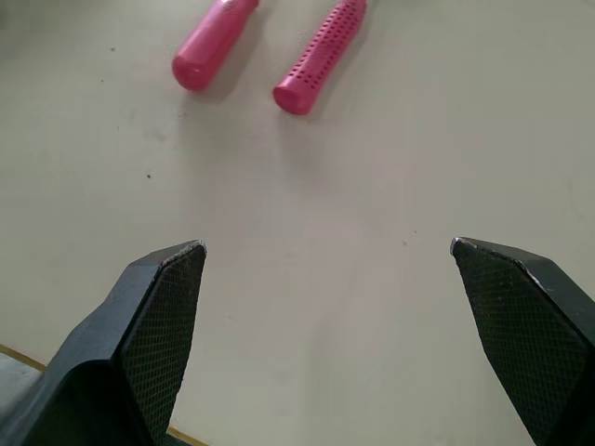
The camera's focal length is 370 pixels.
The camera sees the surface at x=192, y=131 at a depth of 20.3 centimeters.
Depth comparison of the surface at x=228, y=61 and the surface at x=180, y=282: the farther is the surface at x=228, y=61.
From where the picture was taken, the surface at x=525, y=260 is about 7.4 centimeters away.
The surface at x=181, y=71 is at a depth of 18.6 centimeters.
The surface at x=181, y=71 lies at a distance from the surface at x=245, y=71 of about 4.5 centimeters.
The depth of the surface at x=190, y=335 is 8.6 centimeters.
The direct distance between the surface at x=180, y=282 and the surface at x=192, y=131 works out to 14.3 centimeters.
In camera coordinates, the surface at x=245, y=71 has a depth of 21.8 centimeters.
